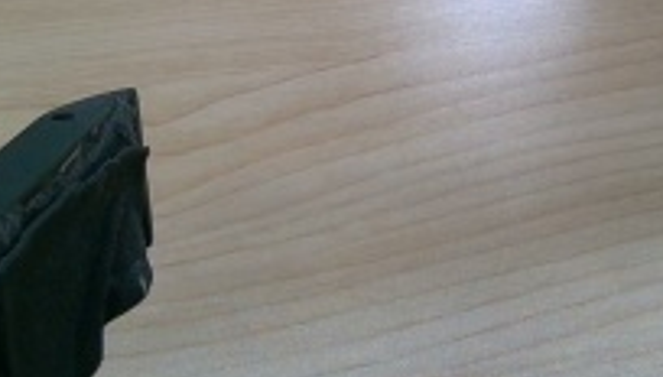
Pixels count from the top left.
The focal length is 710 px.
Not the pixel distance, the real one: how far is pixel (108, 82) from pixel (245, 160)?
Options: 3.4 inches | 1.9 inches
1.9 inches
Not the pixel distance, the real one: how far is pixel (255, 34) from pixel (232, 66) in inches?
0.6 inches
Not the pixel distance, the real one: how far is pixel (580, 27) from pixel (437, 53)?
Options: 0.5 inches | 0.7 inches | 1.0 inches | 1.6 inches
1.6 inches
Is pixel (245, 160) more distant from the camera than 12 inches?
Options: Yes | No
No
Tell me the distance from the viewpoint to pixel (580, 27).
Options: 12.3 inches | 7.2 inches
7.2 inches
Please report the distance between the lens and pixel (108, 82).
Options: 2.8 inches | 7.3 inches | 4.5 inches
7.3 inches
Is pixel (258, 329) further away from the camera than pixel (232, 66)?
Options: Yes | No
No
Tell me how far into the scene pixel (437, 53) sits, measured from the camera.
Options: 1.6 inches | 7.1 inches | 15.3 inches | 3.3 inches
7.1 inches
